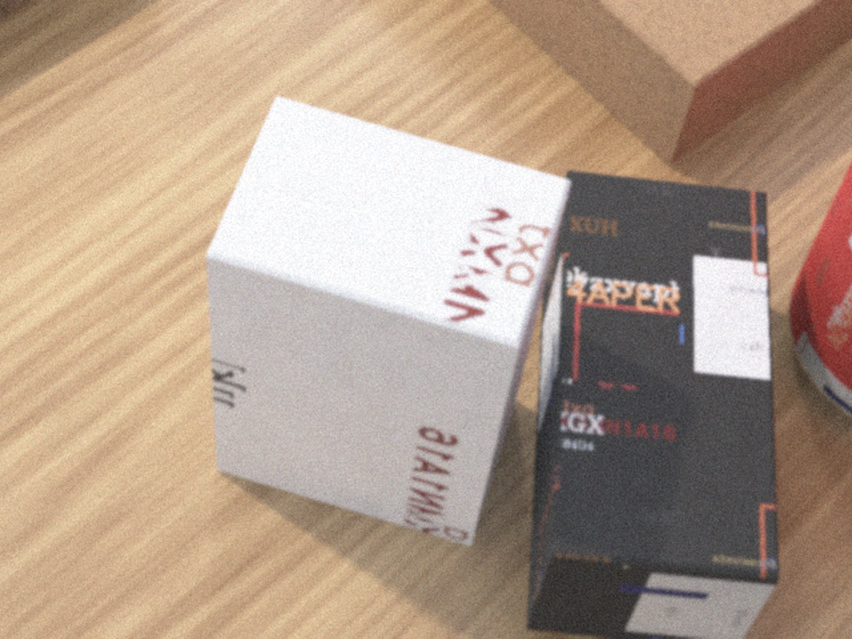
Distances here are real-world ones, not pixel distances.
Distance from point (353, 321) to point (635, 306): 6.9 centimeters
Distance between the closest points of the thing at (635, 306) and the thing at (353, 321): 0.4 centimeters
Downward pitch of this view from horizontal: 58 degrees
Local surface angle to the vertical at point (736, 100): 0 degrees
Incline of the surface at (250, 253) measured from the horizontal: 0 degrees
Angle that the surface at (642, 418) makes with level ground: 0 degrees
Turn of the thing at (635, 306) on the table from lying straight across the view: 86 degrees
